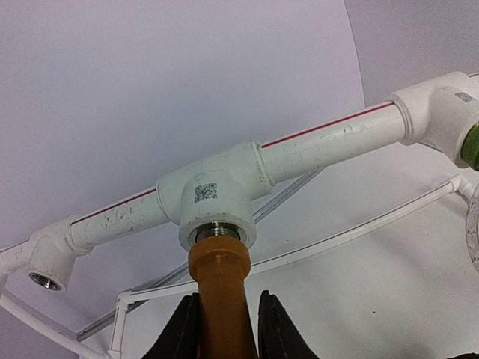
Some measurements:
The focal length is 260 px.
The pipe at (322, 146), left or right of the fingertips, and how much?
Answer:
Right 4.7 centimeters
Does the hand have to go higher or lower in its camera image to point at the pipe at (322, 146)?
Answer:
Up
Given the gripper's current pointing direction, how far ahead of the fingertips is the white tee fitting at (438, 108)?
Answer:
5.0 centimeters
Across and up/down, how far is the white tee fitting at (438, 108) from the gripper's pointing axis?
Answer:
Right 11.3 centimeters, then up 7.5 centimeters
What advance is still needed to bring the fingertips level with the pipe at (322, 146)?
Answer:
6.2 centimeters
